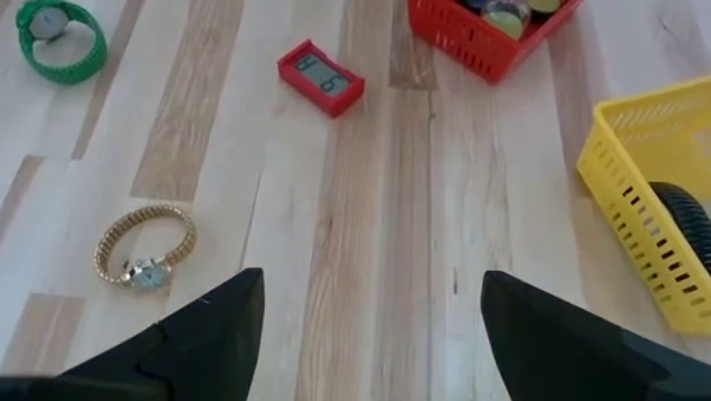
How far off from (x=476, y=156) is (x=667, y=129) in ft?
0.437

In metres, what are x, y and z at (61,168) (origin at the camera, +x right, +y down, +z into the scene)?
(-0.214, -0.023, 0.315)

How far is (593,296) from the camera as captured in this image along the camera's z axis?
292 millimetres

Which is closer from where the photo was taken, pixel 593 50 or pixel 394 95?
pixel 394 95

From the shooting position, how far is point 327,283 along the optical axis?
287 millimetres

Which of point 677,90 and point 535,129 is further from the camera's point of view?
point 535,129

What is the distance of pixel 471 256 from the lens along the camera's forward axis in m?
0.301

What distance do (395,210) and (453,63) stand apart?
145mm

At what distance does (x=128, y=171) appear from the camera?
31.7cm

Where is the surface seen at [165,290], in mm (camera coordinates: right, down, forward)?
(-121, 58, 280)

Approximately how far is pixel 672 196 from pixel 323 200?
21.9cm

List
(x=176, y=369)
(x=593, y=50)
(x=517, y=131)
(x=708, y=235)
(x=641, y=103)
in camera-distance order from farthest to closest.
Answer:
(x=593, y=50) > (x=517, y=131) > (x=641, y=103) > (x=708, y=235) > (x=176, y=369)

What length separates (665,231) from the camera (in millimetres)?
258

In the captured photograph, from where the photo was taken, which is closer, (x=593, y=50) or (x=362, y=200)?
(x=362, y=200)

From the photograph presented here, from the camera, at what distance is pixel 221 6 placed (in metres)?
0.397

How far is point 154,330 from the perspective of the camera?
0.071 m

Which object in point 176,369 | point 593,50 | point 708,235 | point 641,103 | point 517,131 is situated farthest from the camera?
point 593,50

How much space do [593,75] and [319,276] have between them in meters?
0.277

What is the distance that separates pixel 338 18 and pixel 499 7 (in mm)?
133

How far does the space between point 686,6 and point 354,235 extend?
0.372m

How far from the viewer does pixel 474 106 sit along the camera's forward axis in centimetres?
35.8

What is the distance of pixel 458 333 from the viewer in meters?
0.277

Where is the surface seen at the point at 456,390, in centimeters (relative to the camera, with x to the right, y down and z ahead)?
(5.9, 11.1, 26.2)
